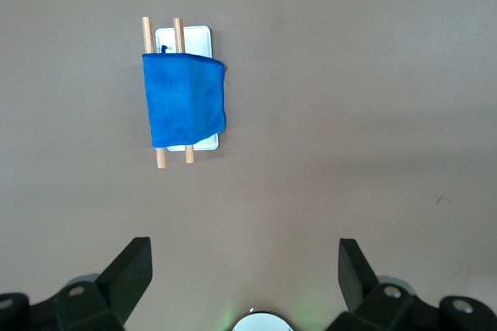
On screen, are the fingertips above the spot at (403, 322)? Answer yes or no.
Yes.
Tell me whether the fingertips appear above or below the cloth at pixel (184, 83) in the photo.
Below.
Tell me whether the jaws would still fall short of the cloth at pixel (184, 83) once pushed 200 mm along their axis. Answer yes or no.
Yes.
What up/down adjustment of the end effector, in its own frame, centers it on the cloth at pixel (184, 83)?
120 mm up.
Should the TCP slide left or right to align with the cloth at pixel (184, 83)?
Left.
